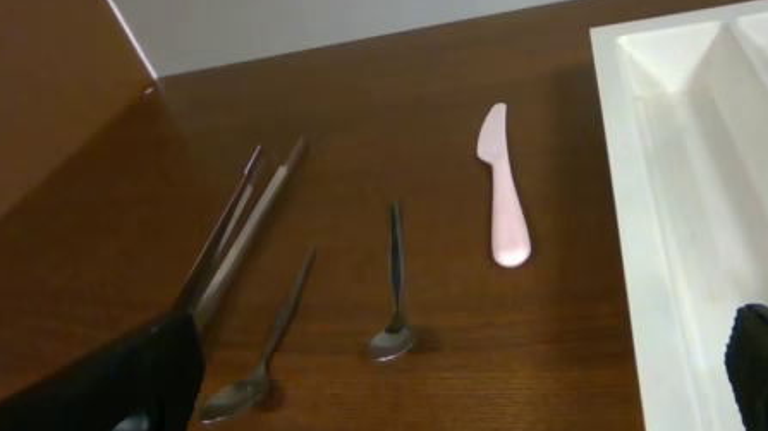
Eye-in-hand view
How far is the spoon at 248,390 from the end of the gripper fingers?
about 23.8 centimetres

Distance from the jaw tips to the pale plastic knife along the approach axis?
about 18.7 centimetres

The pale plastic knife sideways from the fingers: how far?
right: 2.4 centimetres

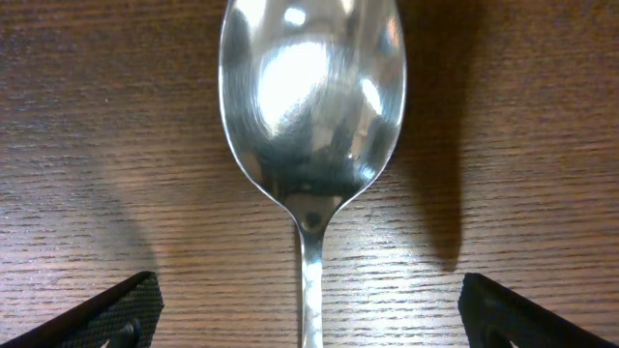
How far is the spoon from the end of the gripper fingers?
about 6.5 centimetres

